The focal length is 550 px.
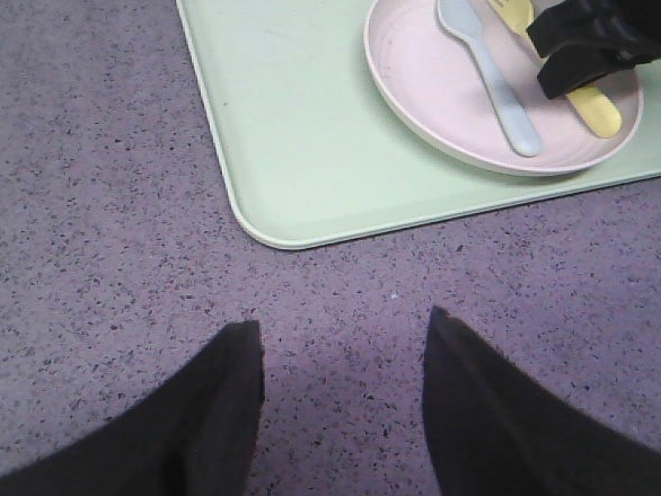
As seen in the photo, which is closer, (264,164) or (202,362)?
(202,362)

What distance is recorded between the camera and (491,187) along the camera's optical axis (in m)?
0.352

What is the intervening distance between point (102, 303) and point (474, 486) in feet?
0.781

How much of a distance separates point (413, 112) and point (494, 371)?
302 millimetres

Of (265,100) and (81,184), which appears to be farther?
(265,100)

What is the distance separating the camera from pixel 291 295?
11.80 inches

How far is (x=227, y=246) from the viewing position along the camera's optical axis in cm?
30.9

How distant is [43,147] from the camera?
0.324 meters

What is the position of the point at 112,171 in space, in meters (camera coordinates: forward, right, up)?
(0.322, -0.126, 0.044)

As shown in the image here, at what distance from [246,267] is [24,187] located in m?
0.130

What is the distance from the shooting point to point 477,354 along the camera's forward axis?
3.86 inches

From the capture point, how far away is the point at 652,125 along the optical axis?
0.403 meters

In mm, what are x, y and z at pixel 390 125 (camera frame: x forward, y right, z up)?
(369, 41, 82)

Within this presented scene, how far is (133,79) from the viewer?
36.0 cm

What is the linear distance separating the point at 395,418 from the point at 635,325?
15.6cm

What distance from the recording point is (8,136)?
0.324 meters

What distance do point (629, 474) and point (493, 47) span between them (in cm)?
40.5

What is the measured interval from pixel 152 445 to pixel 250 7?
0.396m

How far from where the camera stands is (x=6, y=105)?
0.335 m

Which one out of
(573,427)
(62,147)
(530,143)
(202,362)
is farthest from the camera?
(530,143)

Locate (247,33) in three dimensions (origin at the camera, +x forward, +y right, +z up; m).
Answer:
(0.394, -0.059, 0.154)

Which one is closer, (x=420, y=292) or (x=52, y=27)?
(x=420, y=292)

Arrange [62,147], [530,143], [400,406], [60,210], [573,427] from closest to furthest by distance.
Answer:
[573,427] → [400,406] → [60,210] → [62,147] → [530,143]
